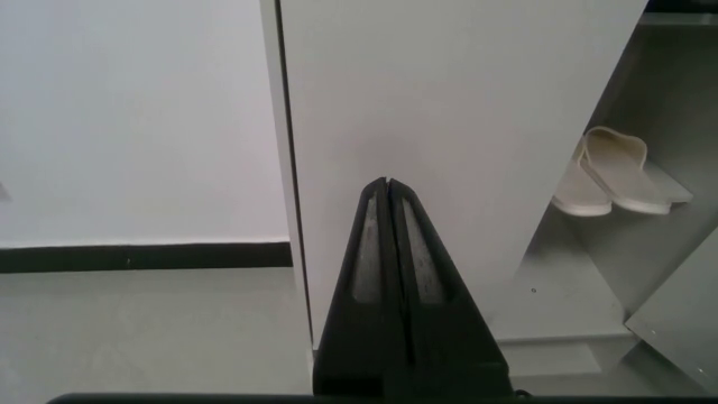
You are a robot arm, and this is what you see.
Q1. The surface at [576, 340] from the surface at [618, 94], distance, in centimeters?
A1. 45

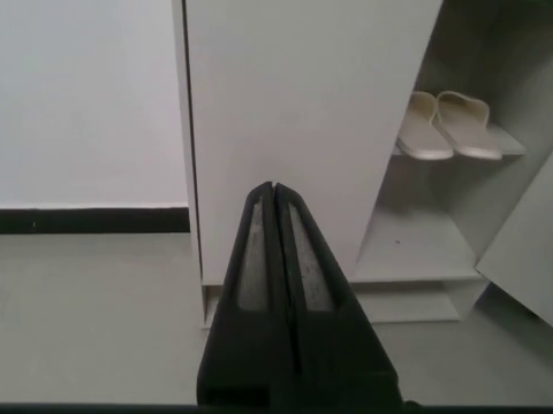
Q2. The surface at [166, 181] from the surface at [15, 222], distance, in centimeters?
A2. 37

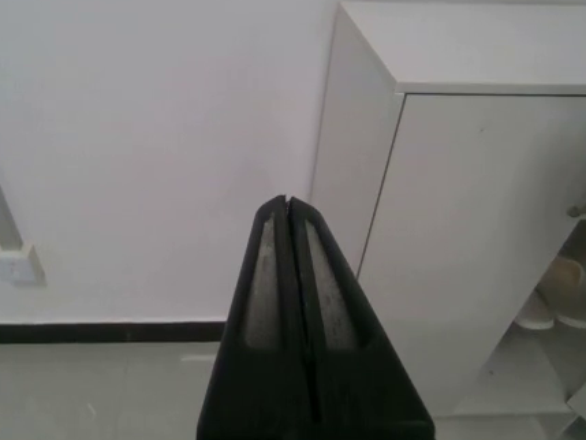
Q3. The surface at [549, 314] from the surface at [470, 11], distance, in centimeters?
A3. 51

